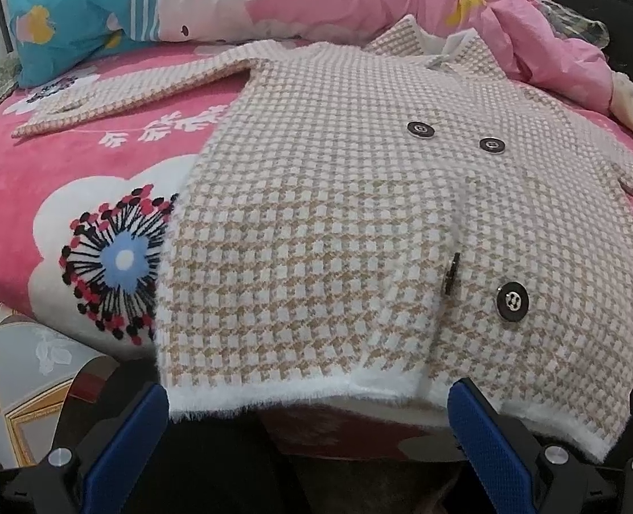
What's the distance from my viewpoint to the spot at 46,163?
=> Roughly 0.308 m from the viewpoint.
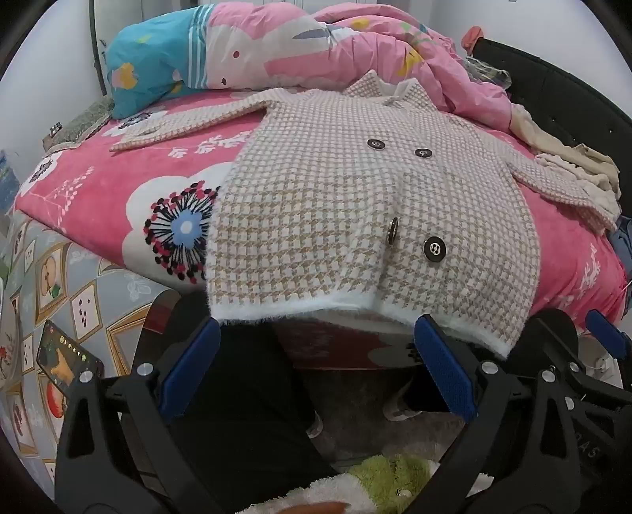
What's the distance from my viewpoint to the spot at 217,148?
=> Roughly 0.341 m from the viewpoint.
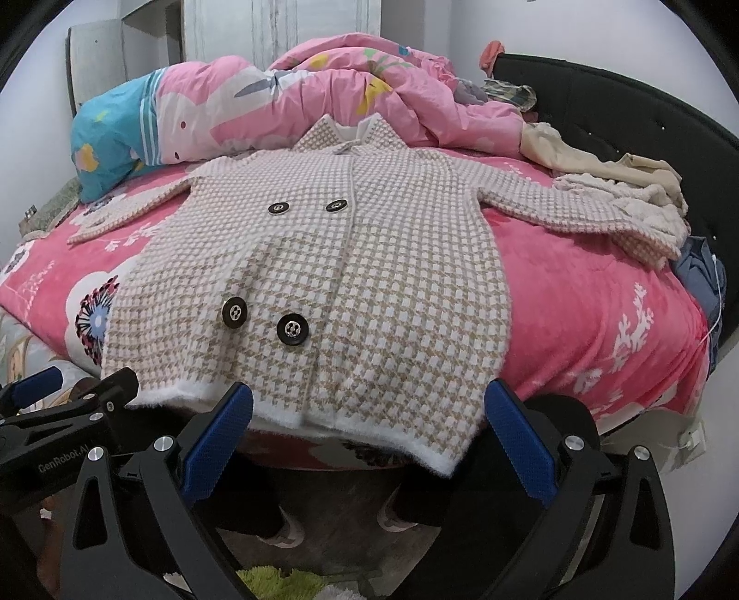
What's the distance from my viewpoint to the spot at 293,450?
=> Roughly 0.380 m from the viewpoint.
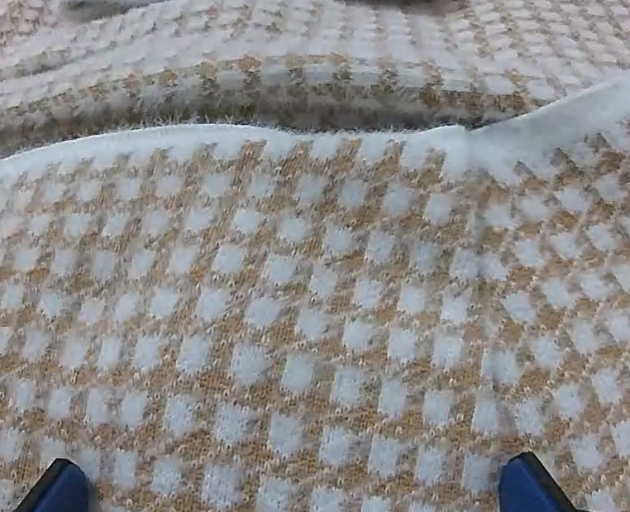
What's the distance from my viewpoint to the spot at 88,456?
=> Roughly 0.102 m from the viewpoint.
